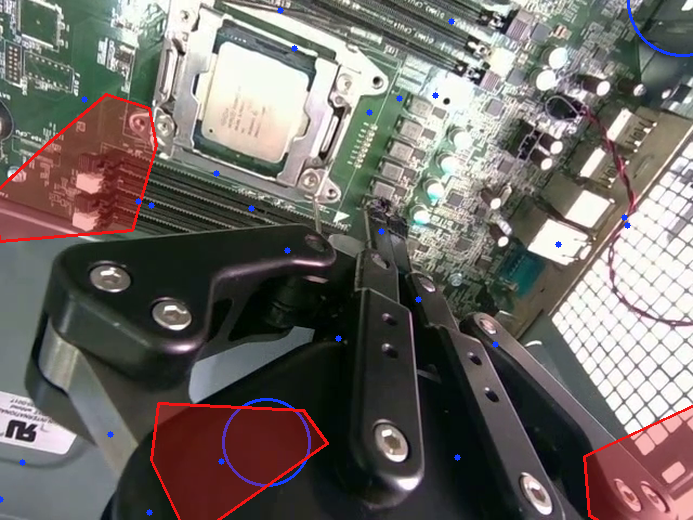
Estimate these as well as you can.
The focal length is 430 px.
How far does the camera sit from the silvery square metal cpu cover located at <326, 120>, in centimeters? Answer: About 18.9 centimeters
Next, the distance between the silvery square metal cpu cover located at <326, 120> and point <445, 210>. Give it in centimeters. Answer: About 7.5 centimeters
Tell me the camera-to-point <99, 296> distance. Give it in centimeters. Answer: About 6.7 centimeters
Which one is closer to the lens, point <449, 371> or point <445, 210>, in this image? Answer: Point <449, 371>
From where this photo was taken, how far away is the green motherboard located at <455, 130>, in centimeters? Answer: About 19.4 centimeters
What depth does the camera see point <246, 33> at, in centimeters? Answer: About 17.3 centimeters
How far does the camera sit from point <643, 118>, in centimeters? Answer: About 18.1 centimeters
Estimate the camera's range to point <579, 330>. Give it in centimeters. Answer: About 18.6 centimeters
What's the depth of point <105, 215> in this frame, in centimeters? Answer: About 20.8 centimeters
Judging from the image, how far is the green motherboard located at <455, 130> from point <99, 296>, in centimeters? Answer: About 16.8 centimeters
